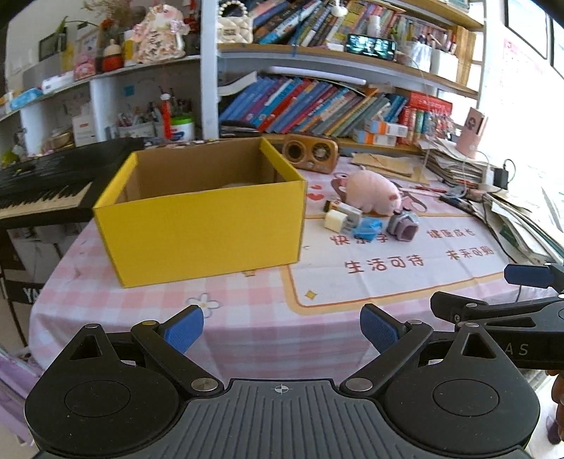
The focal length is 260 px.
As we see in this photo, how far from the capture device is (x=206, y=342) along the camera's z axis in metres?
0.273

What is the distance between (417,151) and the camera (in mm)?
795

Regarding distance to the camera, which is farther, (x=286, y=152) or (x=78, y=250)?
(x=286, y=152)

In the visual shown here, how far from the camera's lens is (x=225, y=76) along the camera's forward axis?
32.11 inches

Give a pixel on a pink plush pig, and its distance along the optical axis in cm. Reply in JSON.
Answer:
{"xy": [373, 192], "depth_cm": 44.4}

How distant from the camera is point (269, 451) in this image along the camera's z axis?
0.130 ft

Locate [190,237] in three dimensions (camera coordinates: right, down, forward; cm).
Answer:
(-10.3, -0.7, 28.2)

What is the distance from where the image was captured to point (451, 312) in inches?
5.38

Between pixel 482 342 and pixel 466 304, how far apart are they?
6.5 centimetres

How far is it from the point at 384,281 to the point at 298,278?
118mm

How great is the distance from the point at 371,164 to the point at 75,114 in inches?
47.66

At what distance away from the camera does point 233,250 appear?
1.021ft

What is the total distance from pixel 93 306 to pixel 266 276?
0.231 metres

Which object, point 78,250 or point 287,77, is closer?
point 78,250

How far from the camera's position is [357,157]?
75.4 cm

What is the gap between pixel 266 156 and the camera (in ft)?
1.368

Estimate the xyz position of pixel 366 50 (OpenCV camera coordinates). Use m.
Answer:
(0.250, -0.583, 0.607)

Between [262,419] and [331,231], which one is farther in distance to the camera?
[331,231]

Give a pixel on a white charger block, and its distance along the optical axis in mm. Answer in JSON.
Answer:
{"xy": [336, 220], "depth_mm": 411}

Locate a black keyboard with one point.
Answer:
(46, 176)

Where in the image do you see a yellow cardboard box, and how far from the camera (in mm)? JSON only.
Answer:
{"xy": [200, 226], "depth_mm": 277}
